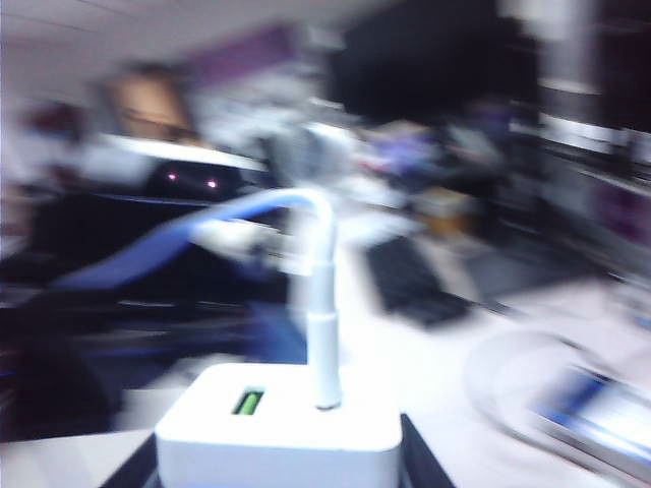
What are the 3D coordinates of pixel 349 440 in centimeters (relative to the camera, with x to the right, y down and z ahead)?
(0.3, 3.4, 7.9)

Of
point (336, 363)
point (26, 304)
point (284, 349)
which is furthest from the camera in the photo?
point (284, 349)

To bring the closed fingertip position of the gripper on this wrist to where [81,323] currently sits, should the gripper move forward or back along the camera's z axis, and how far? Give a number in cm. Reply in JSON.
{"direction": "forward", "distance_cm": 9.4}

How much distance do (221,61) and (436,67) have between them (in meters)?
3.41

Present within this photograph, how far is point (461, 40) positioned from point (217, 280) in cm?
94.8

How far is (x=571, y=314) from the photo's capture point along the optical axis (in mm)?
694

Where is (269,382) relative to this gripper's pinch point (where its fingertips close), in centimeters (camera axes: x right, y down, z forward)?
(-0.4, -0.8, 0.0)

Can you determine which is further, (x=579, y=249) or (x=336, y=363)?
(x=579, y=249)

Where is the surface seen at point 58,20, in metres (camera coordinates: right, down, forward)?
(-2.207, -1.794, 3.742)

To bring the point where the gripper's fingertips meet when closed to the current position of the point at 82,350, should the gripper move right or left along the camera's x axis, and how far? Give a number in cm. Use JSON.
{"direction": "left", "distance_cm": 8.8}

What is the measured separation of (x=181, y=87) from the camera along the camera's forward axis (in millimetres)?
3875

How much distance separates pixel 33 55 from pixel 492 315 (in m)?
4.36

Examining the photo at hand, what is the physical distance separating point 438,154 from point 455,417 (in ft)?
2.57

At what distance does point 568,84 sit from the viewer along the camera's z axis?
2.538ft

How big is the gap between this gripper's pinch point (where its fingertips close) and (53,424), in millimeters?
136

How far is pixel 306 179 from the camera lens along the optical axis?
146.0 cm

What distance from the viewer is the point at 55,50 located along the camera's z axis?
3.80 m

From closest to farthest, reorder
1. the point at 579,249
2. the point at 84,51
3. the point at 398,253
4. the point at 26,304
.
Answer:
1. the point at 26,304
2. the point at 579,249
3. the point at 398,253
4. the point at 84,51

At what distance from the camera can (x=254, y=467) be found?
0.08 m

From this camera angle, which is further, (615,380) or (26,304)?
(615,380)

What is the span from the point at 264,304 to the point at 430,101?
1.01m

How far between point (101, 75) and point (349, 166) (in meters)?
3.39

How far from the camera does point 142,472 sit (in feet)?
0.26

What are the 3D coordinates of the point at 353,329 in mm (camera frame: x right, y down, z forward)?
(40, 159, 837)

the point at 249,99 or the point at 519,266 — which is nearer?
the point at 519,266

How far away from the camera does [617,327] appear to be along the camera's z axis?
2.090 ft

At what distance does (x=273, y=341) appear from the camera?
0.779ft
